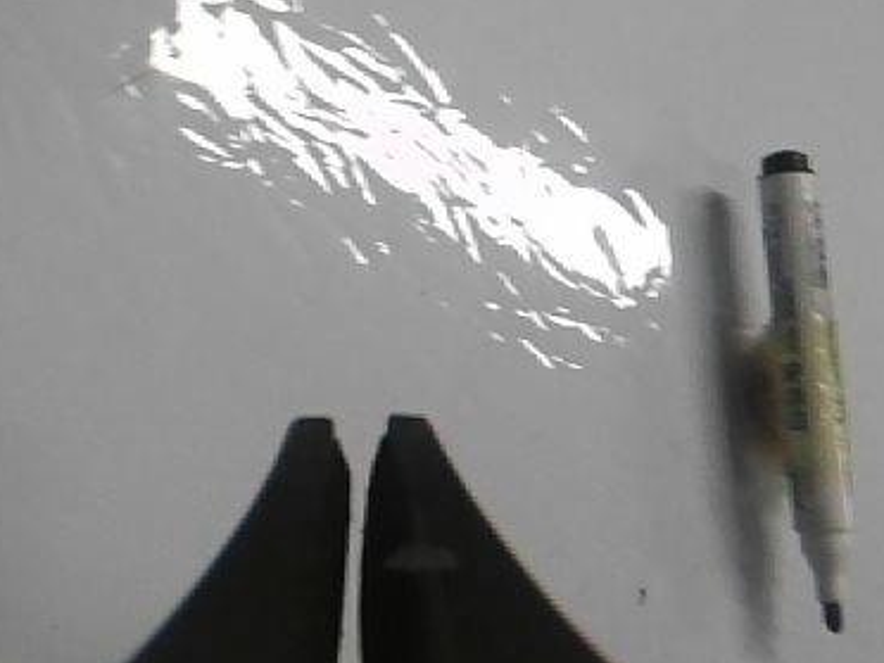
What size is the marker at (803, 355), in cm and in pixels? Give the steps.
Actual span ≈ 13.2 cm
Edges: (779, 154), (838, 630)
Apparent span = √((838 - 779)² + (630 - 154)²) = 480 px
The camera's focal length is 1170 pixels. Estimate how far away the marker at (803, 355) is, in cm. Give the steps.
Distance = focal length · actual span / apparent span = 1170 · 13.2 / 480 = 32.2 cm
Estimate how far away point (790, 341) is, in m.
0.33
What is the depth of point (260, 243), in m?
0.30
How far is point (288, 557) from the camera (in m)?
0.09
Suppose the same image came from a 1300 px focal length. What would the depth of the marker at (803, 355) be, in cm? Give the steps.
Distance = focal length · actual span / apparent span = 1300 · 13.2 / 480 = 35.8 cm
